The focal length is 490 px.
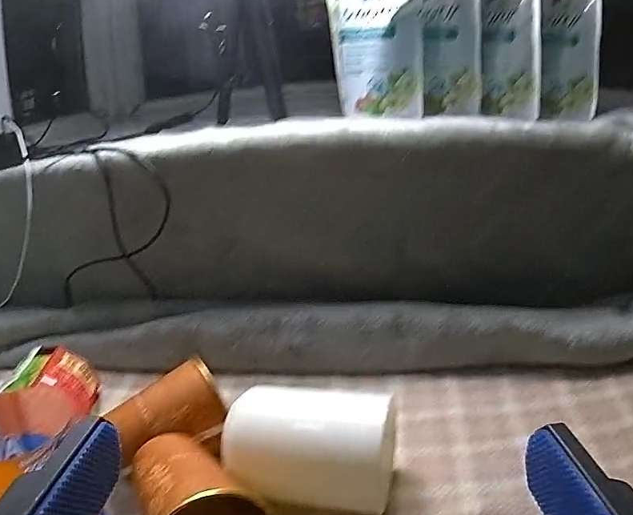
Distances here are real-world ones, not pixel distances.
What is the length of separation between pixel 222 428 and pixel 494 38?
0.457m

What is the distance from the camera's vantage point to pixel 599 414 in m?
0.328

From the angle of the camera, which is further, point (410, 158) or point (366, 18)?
point (366, 18)

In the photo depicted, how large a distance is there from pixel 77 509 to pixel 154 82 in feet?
4.115

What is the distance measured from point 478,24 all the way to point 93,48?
0.962 m

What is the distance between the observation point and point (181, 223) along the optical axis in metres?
0.433

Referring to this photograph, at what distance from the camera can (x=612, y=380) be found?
36.2cm

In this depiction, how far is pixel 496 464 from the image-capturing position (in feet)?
0.984

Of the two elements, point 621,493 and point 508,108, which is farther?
point 508,108

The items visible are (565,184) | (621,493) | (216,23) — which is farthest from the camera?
(216,23)

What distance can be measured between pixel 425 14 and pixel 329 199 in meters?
0.235

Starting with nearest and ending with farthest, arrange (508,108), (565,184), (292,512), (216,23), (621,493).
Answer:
(621,493) → (292,512) → (565,184) → (216,23) → (508,108)

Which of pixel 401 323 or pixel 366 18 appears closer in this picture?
pixel 401 323

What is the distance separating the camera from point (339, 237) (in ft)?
1.399

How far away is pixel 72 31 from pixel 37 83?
172 millimetres

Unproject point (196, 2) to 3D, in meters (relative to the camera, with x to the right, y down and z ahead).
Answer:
(-0.294, -0.629, 1.078)

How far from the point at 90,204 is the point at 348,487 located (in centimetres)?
34.5

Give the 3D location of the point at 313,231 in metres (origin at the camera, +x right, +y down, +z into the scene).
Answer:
(-0.003, -0.022, 0.427)

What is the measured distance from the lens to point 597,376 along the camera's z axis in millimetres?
370

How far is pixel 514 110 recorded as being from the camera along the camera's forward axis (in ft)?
1.599

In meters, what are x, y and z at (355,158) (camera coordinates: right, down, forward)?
(0.032, -0.082, 0.401)

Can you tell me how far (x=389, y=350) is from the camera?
1.326ft

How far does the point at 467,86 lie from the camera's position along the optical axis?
488 millimetres
